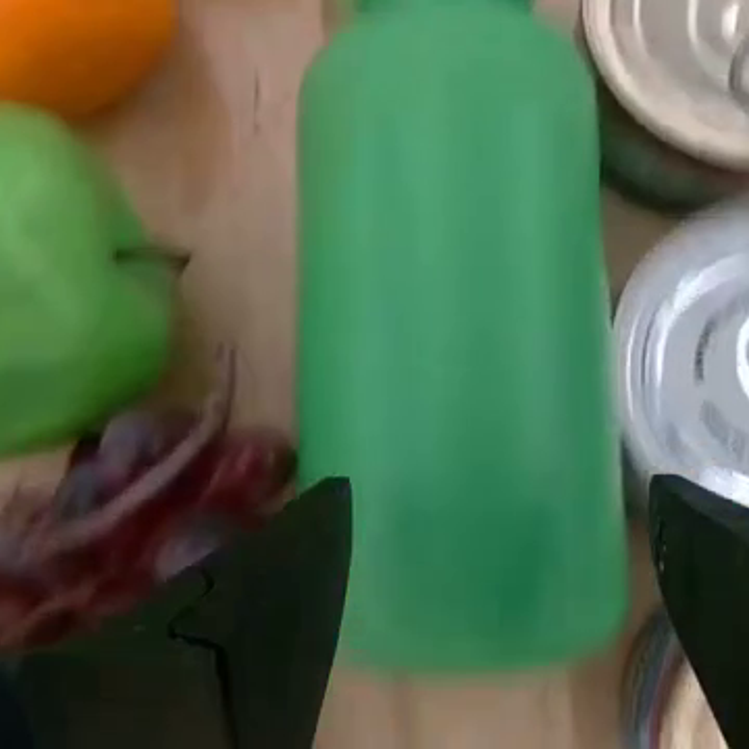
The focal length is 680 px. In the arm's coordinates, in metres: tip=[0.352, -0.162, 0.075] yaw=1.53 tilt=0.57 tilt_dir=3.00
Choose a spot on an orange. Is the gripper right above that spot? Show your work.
Orange: at (55, 55)
Spot straight below the gripper: (493, 503)
Offset right in the picture ≈ -0.099 m
Offset up in the picture ≈ 0.106 m
Picture right, in the arm's axes = (cos(yaw), sin(yaw)) = (cos(1.53), sin(1.53)) = (0.041, 0.999)
Picture up, in the arm's axes = (-sin(yaw), cos(yaw)) = (-0.999, 0.041)
Move = offset right × picture right + offset up × picture up = -0.099 × (0.041, 0.999) + 0.106 × (-0.999, 0.041) = (-0.110, -0.095) m
Target = tip + move = (0.352, -0.162) + (-0.110, -0.095) = (0.242, -0.257) m
Length of the move = √((-0.110)² + (-0.095)²) = 0.145 m
Lined up (within 0.02 m)? 0.145 ≥ 0.02, so no
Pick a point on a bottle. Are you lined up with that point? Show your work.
Bottle: at (454, 288)
Spot straight below the gripper: (493, 503)
Offset right in the picture ≈ -0.007 m
Offset up in the picture ≈ 0.039 m
Picture right, in the arm's axes = (cos(yaw), sin(yaw)) = (cos(1.53), sin(1.53)) = (0.041, 0.999)
Picture up, in the arm's axes = (-sin(yaw), cos(yaw)) = (-0.999, 0.041)
Move = offset right × picture right + offset up × picture up = -0.007 × (0.041, 0.999) + 0.039 × (-0.999, 0.041) = (-0.039, -0.005) m
Target = tip + move = (0.352, -0.162) + (-0.039, -0.005) = (0.313, -0.167) m
Length of the move = √((-0.039)² + (-0.005)²) = 0.039 m
Lined up (within 0.02 m)? 0.039 ≥ 0.02, so no
